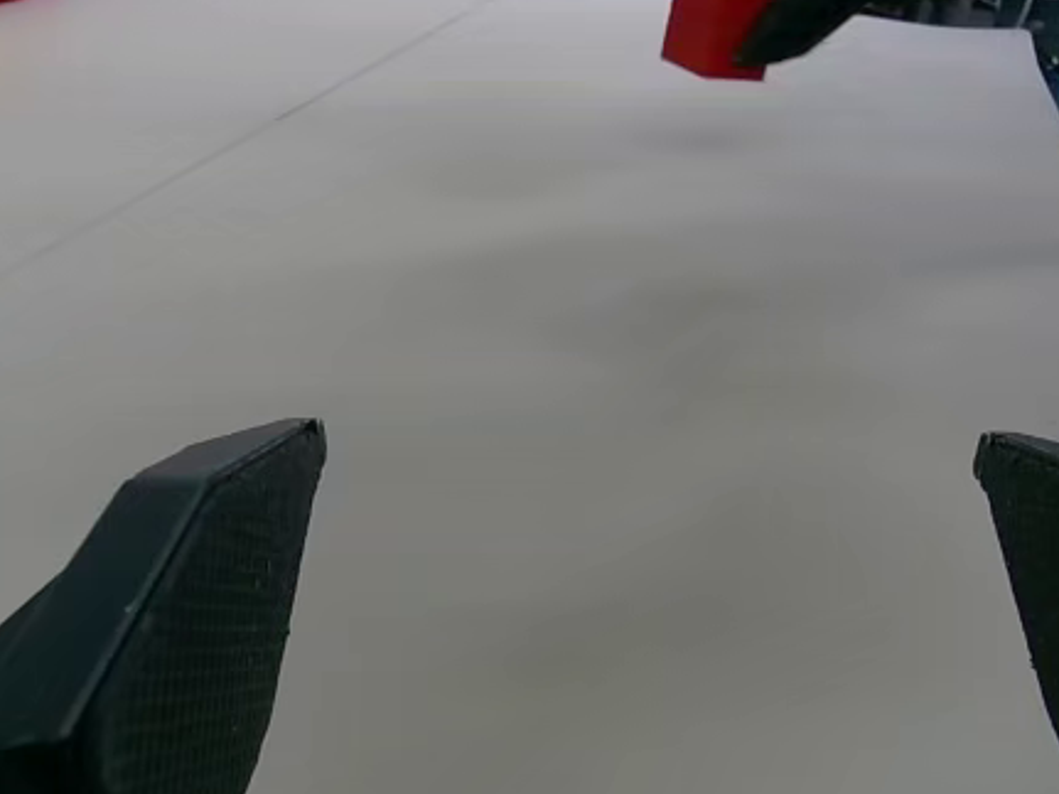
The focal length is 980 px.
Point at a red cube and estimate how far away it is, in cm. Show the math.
Pixel: (718, 11)
Edges: (671, 7), (756, 23)
Span in the image = sqrt((756 - 671)^2 + (23 - 7)^2) = 86 px
Real span: about 3.3 cm
Distance = focal length * real span / span in the image = 980 * 3.3 / 86 = 37.6 cm
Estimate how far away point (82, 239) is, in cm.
37.0
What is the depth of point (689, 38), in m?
0.371
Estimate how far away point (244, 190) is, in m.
0.420
